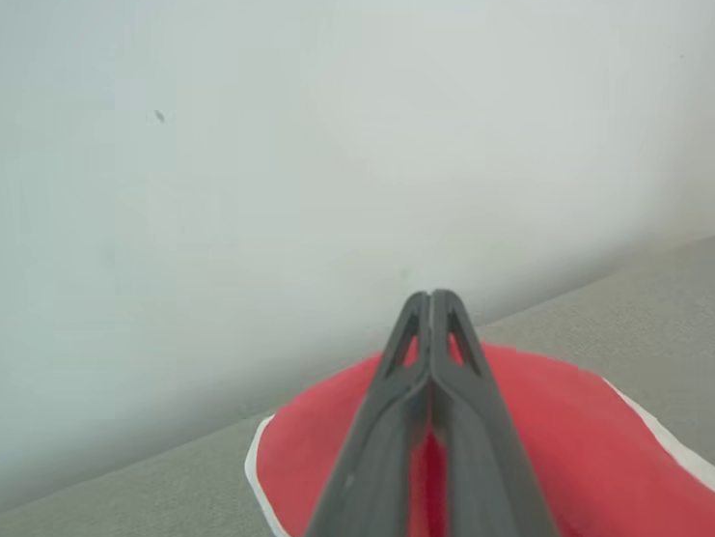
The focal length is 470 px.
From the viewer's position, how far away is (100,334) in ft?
1.683

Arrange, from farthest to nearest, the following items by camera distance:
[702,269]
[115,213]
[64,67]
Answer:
[702,269]
[115,213]
[64,67]

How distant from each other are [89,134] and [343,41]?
222 millimetres

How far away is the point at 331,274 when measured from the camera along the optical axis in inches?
22.44

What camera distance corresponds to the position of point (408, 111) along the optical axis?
0.482 meters

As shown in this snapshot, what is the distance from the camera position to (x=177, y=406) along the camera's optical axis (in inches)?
23.79

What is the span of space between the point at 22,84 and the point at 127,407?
361 millimetres

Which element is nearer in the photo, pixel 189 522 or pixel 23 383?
pixel 189 522

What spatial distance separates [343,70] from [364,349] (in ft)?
1.209

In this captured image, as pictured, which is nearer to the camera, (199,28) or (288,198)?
(199,28)

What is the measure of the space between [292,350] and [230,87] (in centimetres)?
32.7

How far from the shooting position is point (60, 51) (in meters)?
0.367

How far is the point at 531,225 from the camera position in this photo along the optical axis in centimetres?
63.9

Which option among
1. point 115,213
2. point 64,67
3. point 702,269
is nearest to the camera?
point 64,67

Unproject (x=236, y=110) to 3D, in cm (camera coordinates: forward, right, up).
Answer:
(43.1, -10.2, 13.7)

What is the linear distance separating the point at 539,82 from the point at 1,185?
51.6 centimetres

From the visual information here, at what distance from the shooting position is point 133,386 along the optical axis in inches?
22.24

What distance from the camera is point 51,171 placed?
412 millimetres

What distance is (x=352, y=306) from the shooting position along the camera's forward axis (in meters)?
0.611

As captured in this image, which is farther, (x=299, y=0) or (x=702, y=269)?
(x=702, y=269)

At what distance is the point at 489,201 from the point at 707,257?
0.999 feet

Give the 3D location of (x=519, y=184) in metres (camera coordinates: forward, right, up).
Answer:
(0.587, 0.209, 0.108)

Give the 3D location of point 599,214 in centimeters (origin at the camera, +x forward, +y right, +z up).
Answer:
(67.3, 36.7, 8.3)
